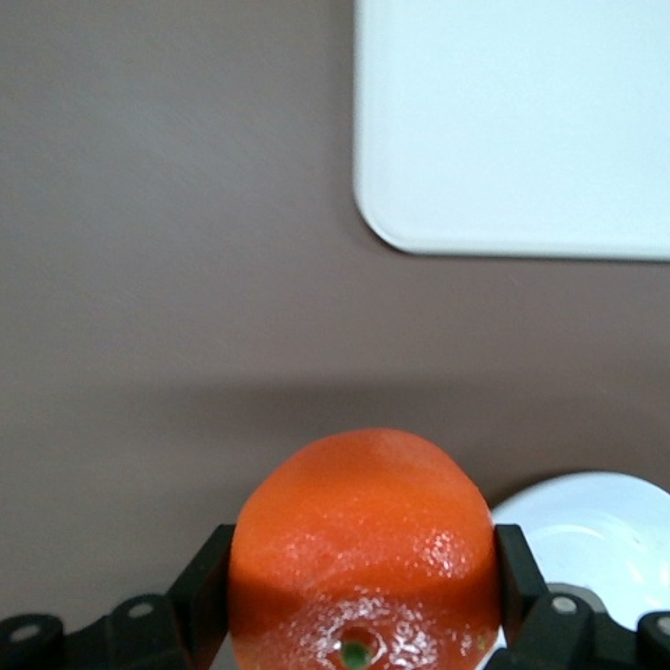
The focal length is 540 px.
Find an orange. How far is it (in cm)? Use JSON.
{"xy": [365, 559], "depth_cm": 11.7}
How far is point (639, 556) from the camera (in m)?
0.353
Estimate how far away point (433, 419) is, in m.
0.332
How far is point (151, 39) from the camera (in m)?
0.266
